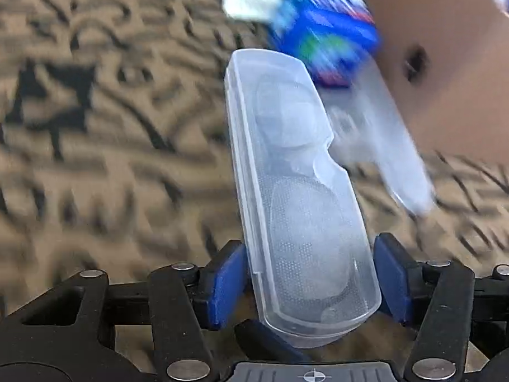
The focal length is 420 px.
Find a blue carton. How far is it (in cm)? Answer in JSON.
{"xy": [323, 24], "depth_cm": 23.5}
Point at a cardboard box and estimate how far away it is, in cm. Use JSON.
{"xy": [479, 87], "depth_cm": 23.7}
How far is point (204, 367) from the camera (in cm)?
6.1
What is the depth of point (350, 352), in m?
0.162
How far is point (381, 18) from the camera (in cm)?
32.8
